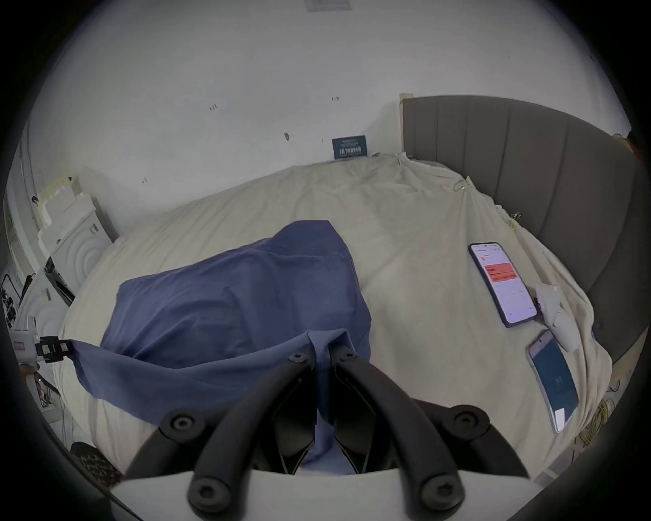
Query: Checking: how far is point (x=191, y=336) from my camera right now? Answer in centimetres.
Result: 24.1 centimetres
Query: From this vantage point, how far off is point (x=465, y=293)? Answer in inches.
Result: 9.0 inches
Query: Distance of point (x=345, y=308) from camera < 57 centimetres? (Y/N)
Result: Y
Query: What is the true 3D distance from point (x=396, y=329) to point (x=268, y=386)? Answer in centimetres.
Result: 19.5 centimetres
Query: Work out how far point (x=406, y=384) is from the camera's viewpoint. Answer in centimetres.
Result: 17.0 centimetres
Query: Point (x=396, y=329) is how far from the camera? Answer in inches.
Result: 8.6 inches
